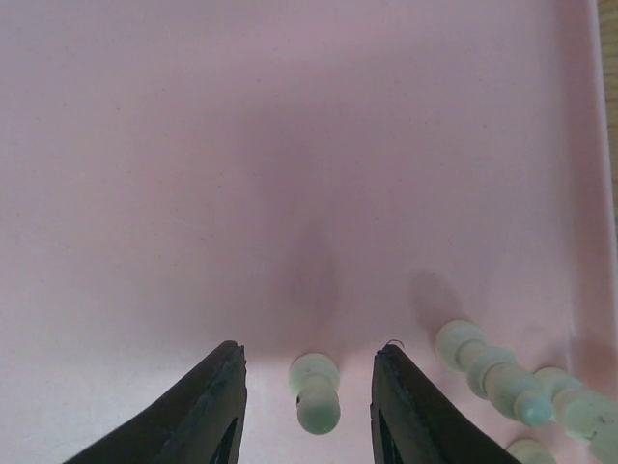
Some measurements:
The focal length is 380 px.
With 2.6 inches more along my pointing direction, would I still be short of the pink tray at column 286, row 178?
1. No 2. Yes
1. No
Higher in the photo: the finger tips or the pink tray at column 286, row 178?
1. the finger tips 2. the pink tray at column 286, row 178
2. the pink tray at column 286, row 178
